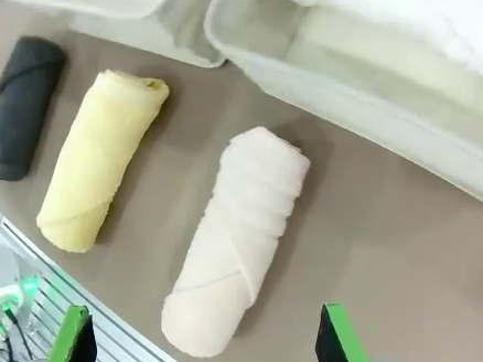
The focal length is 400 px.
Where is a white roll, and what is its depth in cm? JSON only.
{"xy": [261, 173], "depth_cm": 32.8}
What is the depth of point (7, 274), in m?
0.76
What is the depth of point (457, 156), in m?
0.23
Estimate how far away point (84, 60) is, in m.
0.50
